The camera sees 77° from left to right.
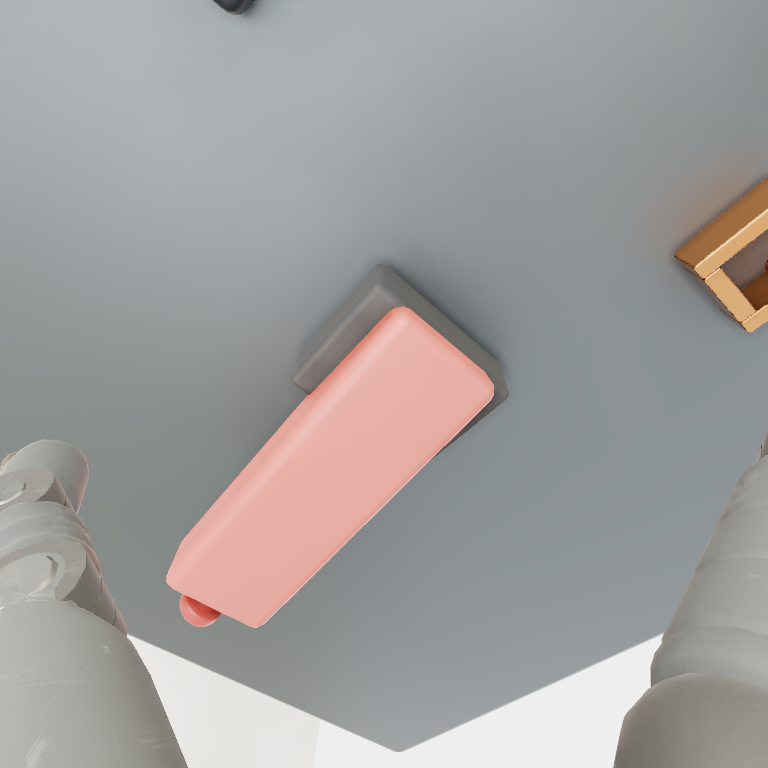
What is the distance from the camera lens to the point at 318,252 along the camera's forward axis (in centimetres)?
34.0

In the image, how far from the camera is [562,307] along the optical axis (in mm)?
353

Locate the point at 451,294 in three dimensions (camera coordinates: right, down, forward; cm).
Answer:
(5.0, -6.6, 35.2)

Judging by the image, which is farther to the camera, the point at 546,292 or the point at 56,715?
the point at 546,292

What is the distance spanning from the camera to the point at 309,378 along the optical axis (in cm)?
33.7

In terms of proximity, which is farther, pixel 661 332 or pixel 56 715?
pixel 661 332

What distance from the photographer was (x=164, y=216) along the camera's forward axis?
33.1 centimetres

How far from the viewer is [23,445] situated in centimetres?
44.8

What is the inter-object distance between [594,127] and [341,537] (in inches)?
12.59

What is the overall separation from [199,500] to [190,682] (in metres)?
1.745

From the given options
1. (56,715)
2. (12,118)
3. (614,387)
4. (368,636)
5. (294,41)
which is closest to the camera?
(56,715)

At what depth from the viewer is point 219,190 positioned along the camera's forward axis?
0.320 metres

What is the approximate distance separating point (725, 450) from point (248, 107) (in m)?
0.460

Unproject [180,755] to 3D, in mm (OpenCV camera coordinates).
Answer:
(-27, 50, 64)

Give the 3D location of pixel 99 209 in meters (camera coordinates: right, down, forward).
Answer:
(-0.197, -0.121, 0.331)

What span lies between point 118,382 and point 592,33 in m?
0.418

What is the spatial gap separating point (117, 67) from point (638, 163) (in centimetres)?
32.4

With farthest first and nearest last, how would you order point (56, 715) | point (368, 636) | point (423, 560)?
point (368, 636)
point (423, 560)
point (56, 715)

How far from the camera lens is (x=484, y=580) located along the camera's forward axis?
0.523 metres

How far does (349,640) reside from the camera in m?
0.595

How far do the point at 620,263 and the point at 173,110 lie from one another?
311 mm

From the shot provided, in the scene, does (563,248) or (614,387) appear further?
(614,387)

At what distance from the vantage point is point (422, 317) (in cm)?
31.4
